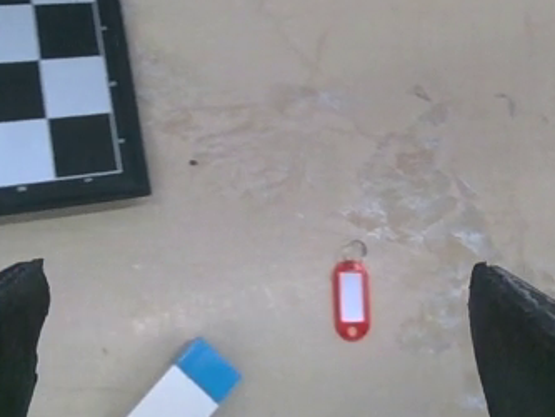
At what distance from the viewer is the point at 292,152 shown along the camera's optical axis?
0.462 metres

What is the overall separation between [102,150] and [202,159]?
6.4cm

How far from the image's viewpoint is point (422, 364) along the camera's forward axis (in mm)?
452

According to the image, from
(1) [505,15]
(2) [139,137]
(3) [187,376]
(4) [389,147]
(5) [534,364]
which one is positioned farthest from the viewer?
(1) [505,15]

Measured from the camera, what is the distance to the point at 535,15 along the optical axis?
545 millimetres

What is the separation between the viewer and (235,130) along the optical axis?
0.455m

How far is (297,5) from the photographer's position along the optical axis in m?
0.489

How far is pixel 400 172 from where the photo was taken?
0.480m

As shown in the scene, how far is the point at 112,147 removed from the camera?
41.1 cm

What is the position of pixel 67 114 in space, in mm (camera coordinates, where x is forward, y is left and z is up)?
(408, 119, 54)

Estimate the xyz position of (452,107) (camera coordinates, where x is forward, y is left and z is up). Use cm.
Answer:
(50.4, -12.5, 7.2)

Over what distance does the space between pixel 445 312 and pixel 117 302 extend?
0.207 metres

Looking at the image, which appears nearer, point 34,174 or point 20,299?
point 20,299

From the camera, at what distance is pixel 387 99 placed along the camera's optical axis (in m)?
0.491

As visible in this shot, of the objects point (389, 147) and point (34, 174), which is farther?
point (389, 147)

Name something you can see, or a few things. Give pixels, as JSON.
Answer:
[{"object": "keyring", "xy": [350, 301]}]

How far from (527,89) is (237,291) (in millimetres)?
269

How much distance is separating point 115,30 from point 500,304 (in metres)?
0.352
